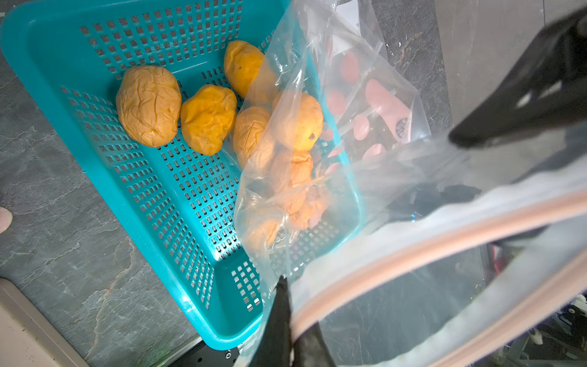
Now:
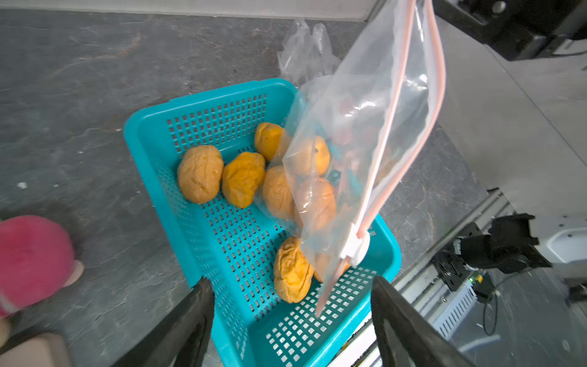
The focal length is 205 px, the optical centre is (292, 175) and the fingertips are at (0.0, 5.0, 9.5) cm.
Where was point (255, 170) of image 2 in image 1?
[224, 115]
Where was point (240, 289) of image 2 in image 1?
[206, 233]
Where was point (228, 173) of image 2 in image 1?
[187, 115]
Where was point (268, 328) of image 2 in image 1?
[234, 266]
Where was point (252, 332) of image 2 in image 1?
[218, 269]
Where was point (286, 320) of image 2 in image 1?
[251, 260]
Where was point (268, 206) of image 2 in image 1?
[239, 159]
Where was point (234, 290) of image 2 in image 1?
[200, 235]
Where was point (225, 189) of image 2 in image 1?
[185, 134]
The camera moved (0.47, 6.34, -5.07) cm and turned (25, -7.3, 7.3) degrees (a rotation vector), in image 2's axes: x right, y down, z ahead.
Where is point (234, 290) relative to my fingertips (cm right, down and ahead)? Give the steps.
In image 1: (200, 235)
Lens distortion: small
Without the rotation = (200, 235) rotated by (-25, 7.3, -7.3) degrees = (226, 362)
Parallax in y = 362 - 290 = 72 px
Pixels from centre = 362 - 175 = 187 px
Depth = (focal length * move down - pixels from centre * move ahead) / parallax = (205 * 6.34 - 187 * (-5.07)) / 72 = (1299.7 - (-948.09)) / 72 = 2247.79 / 72 = 31.2 cm
Right of the camera: about -8.9 cm
Down from the camera: about 16.4 cm
Offset = (right, down, depth) - fingertips = (-8.9, 16.4, 31.2) - (0.0, 5.0, 9.5) = (-8.9, 11.4, 21.7) cm
Is that point where the fingertips would close? no
